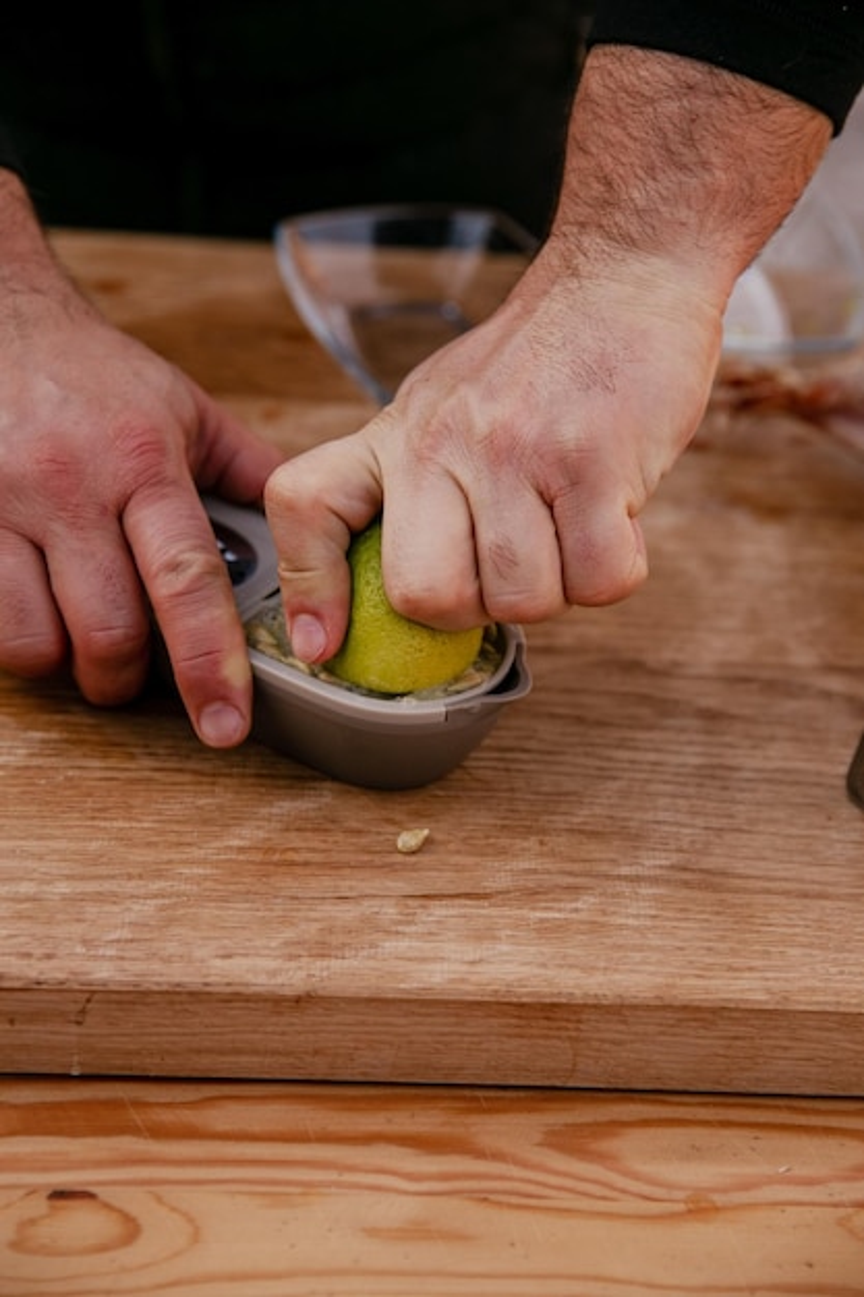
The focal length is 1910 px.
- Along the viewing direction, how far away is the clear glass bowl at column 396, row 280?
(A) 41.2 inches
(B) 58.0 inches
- (A)
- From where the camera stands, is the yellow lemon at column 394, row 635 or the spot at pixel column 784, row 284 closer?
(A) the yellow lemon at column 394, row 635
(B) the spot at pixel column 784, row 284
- (A)
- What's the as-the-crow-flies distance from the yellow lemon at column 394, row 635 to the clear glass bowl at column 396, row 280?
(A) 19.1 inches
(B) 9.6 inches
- (A)
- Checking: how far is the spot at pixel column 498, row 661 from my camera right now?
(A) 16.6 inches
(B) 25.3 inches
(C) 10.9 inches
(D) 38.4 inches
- (B)
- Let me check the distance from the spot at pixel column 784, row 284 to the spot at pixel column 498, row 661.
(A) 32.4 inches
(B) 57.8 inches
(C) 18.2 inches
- (C)
